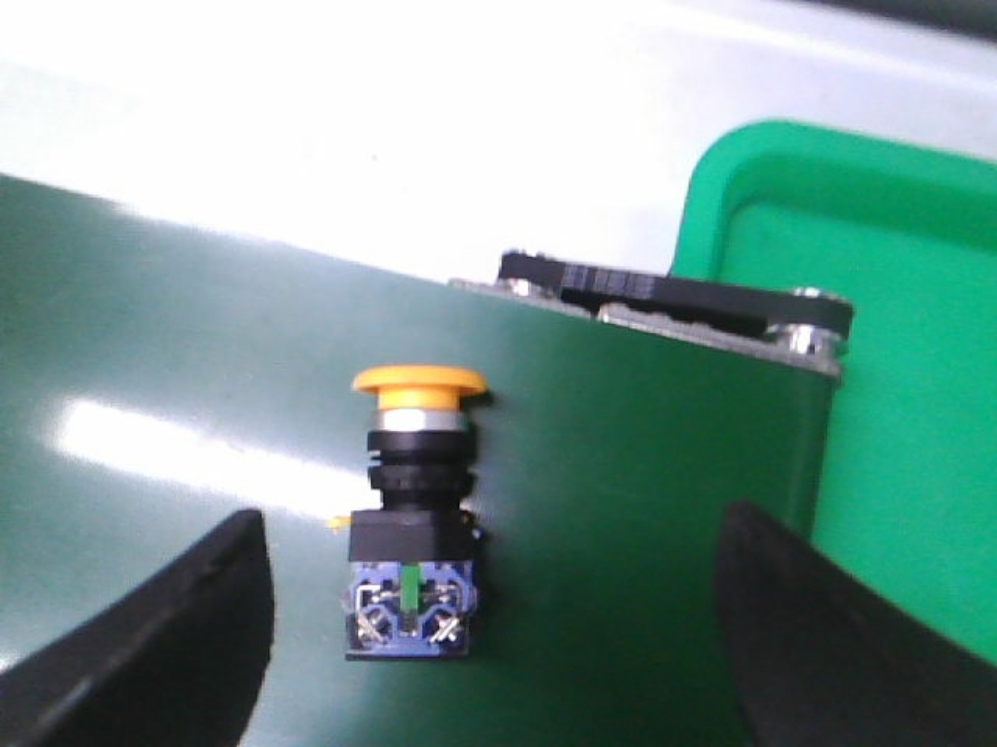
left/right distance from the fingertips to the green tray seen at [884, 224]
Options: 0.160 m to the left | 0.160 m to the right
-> 0.160 m to the right
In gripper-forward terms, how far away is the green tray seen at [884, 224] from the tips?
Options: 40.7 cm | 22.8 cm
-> 22.8 cm
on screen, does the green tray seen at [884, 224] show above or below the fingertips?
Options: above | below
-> above
